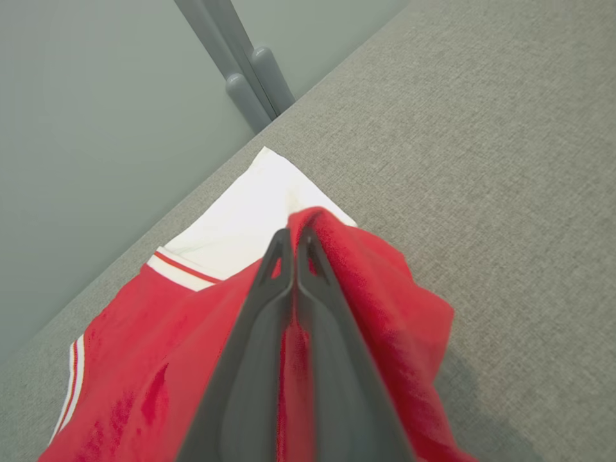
more remote of the spot at (103, 169) and the white panel at (253, 219) ... The spot at (103, 169).
distance from camera to the spot at (609, 274) ... 154 millimetres.
the spot at (578, 49) depth ... 209 millimetres.
range to the spot at (246, 42) ... 491 millimetres.
